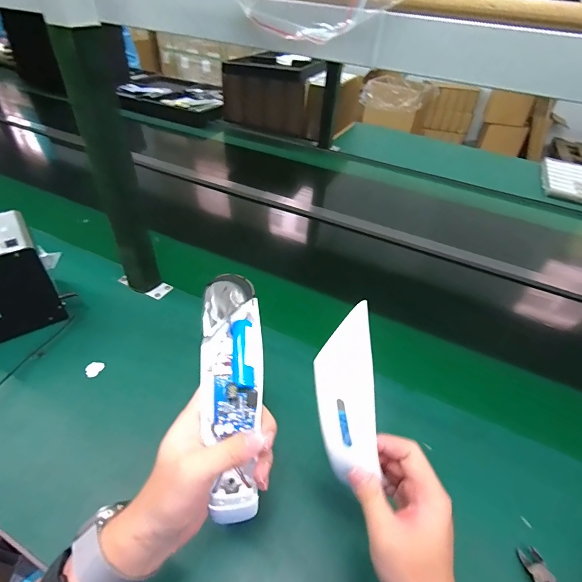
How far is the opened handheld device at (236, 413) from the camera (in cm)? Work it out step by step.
Edge pixels: (232, 273), (231, 523)
Actual size ≈ 22.0 cm
Size in pixels = √((232 − 231)² + (523 − 273)²) = 250 px
Focal length ≈ 350 px
Distance from the camera = focal length × actual size ÷ size in pixels = 350 × 22.0 ÷ 250 = 30.8 cm
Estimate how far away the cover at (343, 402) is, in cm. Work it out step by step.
Edge pixels: (362, 300), (376, 477)
Actual size ≈ 15.3 cm
Size in pixels = √((376 − 362)² + (477 − 300)²) = 178 px
Distance from the camera = focal length × actual size ÷ size in pixels = 350 × 15.3 ÷ 178 = 30.1 cm
